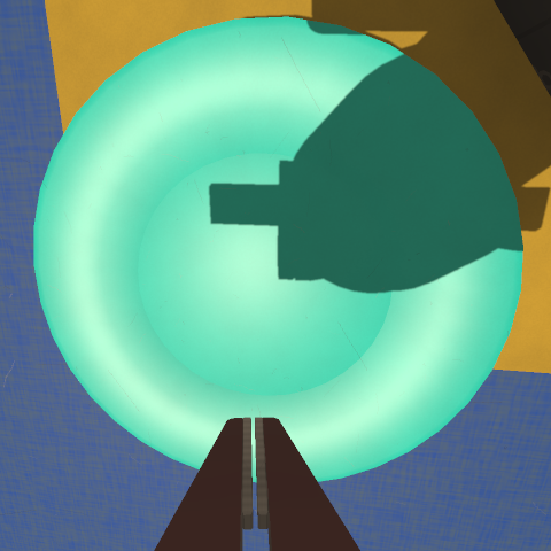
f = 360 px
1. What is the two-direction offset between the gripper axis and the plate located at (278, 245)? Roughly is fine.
right by 1 cm and up by 3 cm
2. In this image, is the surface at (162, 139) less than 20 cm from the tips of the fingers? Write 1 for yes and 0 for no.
1
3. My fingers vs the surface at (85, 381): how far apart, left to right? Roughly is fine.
left by 9 cm
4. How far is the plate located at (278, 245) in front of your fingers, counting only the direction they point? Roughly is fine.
approx. 8 cm
